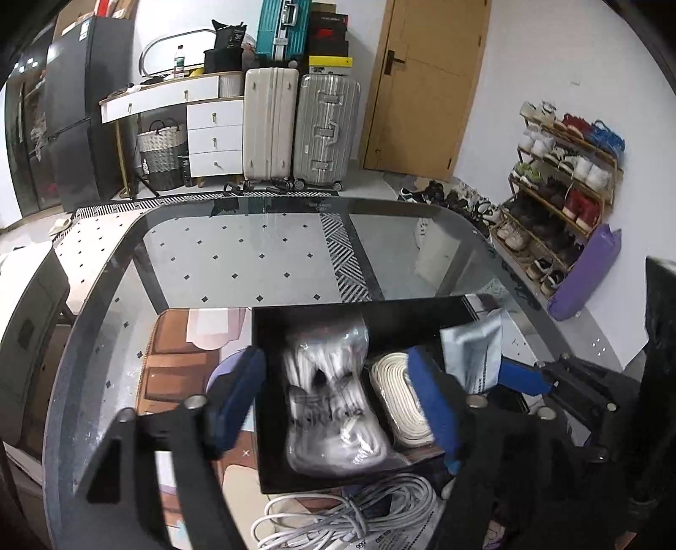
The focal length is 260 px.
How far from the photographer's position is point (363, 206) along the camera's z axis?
1.671 feet

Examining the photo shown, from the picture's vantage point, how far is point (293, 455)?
11.1 cm

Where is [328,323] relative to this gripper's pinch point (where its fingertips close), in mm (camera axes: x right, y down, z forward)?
(-6, -5, 59)

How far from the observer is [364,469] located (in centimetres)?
10.5

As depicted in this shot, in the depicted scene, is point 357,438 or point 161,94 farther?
point 161,94

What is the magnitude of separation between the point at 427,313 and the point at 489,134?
7.209 ft

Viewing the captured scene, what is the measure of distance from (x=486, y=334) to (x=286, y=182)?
1570 millimetres

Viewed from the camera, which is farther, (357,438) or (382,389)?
(382,389)

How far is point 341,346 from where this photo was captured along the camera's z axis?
0.586 ft

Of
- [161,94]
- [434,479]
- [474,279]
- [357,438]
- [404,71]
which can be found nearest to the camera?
[357,438]

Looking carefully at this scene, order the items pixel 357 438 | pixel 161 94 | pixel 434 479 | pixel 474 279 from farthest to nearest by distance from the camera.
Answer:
pixel 161 94, pixel 474 279, pixel 434 479, pixel 357 438

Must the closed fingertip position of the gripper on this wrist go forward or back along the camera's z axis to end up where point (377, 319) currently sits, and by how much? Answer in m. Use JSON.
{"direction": "forward", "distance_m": 0.068}

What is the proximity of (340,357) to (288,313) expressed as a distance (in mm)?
46

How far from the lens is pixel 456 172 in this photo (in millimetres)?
2099

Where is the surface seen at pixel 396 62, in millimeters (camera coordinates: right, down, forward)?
(456, -1654, 1401)

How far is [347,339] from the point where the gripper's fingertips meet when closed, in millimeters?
55

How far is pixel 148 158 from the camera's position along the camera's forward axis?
123.3 cm

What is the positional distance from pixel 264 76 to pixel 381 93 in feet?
3.194

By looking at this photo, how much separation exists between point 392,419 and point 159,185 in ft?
6.173

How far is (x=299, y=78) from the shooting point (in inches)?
44.36

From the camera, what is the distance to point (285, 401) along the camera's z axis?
5.71 inches

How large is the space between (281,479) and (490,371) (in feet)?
0.439

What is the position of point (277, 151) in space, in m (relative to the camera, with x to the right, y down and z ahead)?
(-0.348, -0.768, 1.361)

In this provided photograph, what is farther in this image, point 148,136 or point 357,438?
point 148,136

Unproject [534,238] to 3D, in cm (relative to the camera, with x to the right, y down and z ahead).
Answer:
(114.7, -25.3, 116.8)

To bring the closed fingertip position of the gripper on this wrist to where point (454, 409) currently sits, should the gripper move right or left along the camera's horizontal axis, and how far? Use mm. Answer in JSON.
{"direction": "right", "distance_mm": 37}

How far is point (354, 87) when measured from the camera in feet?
3.778
